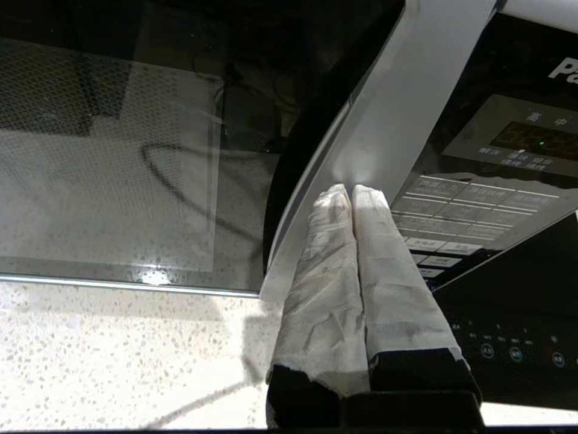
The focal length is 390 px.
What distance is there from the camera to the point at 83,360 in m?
0.290

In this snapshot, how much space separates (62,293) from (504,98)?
318 millimetres

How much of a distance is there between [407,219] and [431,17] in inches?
3.79

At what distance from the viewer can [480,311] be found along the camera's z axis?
347 millimetres

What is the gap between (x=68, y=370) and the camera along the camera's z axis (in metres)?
0.285

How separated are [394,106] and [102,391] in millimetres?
293

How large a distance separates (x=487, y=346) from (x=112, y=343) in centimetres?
30.9

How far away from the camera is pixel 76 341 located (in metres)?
0.293

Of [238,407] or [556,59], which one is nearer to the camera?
[556,59]

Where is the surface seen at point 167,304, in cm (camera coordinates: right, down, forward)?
(-9.7, 7.0, 32.1)

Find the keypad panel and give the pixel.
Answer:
(466, 210)

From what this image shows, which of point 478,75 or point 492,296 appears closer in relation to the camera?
point 478,75

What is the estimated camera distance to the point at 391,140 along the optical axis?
0.322ft

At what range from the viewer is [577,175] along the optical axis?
0.130m

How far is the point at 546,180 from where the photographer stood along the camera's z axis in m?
0.133

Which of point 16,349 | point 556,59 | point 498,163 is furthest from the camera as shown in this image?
point 16,349

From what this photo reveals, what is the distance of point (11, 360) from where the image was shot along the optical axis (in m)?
0.277

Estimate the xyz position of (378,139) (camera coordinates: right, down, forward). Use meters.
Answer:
(0.023, -0.019, 0.097)
